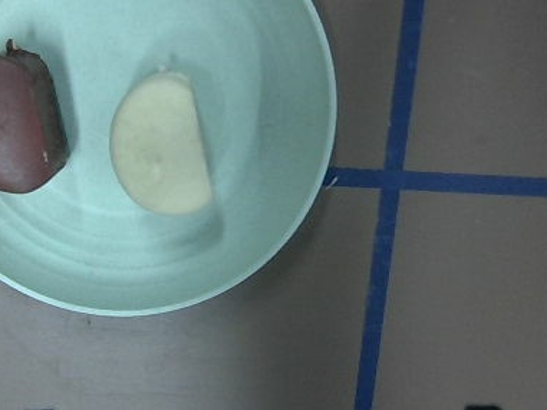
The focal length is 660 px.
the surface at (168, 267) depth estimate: 334 millimeters.
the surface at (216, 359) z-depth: 362 millimeters.
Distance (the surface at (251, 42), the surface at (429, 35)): 86 millimeters.
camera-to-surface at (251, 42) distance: 313 millimeters.
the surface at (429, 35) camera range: 325 millimeters.
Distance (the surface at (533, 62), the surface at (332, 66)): 106 millimeters.
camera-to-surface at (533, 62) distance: 334 millimeters.
